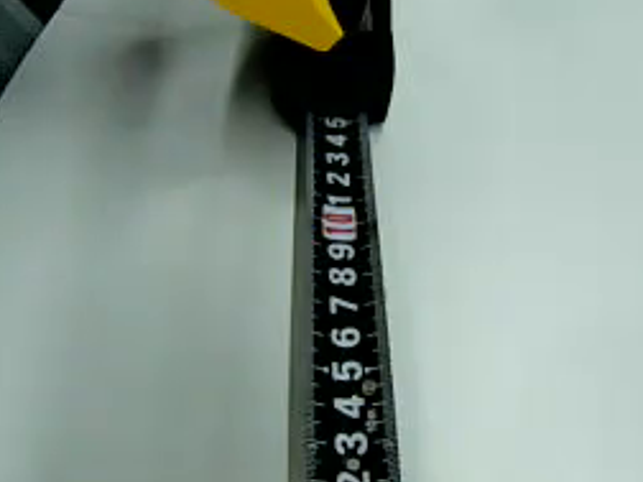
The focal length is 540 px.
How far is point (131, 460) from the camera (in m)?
0.14
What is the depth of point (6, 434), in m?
0.15
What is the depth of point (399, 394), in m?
0.15
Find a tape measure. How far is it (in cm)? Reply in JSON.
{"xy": [348, 422], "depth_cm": 12.2}
